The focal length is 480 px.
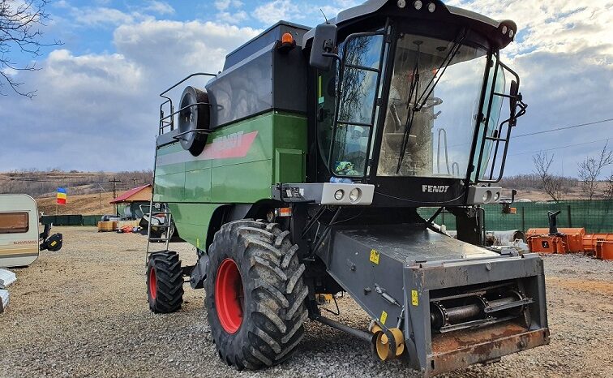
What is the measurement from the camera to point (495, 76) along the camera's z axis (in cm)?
498

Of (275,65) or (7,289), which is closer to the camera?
(275,65)

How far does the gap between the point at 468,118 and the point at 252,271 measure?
2714mm

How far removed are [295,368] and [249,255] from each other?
1.17 metres

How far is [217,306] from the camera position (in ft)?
16.8

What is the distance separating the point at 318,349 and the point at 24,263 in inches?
408

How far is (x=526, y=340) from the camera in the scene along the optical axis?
3938 millimetres

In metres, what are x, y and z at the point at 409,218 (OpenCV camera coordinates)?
(1.19, 0.34, 5.53)

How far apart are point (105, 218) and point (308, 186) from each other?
43.1 m

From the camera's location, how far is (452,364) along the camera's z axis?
3516mm

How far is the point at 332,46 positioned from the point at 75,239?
28738mm

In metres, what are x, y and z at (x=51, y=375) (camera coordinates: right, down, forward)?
(-2.54, 1.86, 4.75)

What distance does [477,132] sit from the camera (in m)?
5.04

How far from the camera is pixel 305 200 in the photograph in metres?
4.55

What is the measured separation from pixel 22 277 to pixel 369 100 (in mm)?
11260

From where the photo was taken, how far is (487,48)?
15.9 feet

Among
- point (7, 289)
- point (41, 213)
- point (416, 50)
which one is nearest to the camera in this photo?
point (416, 50)

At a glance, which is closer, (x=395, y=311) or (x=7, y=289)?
(x=395, y=311)

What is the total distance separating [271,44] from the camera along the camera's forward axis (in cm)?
526

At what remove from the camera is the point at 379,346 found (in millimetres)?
3688

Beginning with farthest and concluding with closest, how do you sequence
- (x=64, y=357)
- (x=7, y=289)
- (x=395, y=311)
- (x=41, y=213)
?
(x=41, y=213)
(x=7, y=289)
(x=64, y=357)
(x=395, y=311)

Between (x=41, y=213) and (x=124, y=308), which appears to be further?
(x=41, y=213)

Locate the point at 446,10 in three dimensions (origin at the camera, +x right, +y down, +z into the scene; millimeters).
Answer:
(1270, -1624, 4336)
